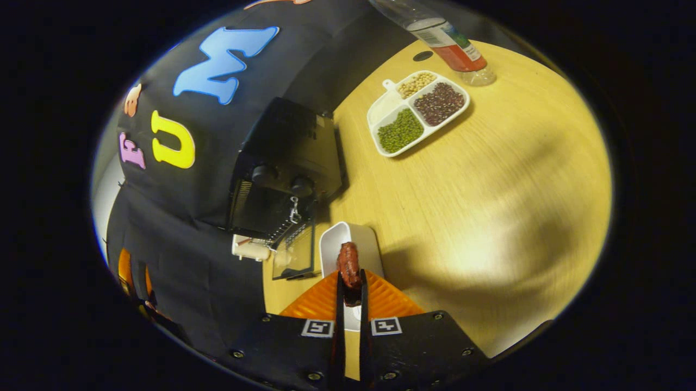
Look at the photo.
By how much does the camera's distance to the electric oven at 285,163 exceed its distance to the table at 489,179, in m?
0.110 metres
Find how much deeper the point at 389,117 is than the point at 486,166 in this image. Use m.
0.109 metres
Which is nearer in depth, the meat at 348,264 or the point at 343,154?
the meat at 348,264
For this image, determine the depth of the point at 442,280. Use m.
0.132 metres
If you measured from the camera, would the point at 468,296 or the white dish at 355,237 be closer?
the point at 468,296
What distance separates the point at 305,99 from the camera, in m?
0.404 metres
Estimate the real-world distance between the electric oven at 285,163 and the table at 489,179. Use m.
0.245 metres
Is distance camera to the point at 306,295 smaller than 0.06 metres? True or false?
false
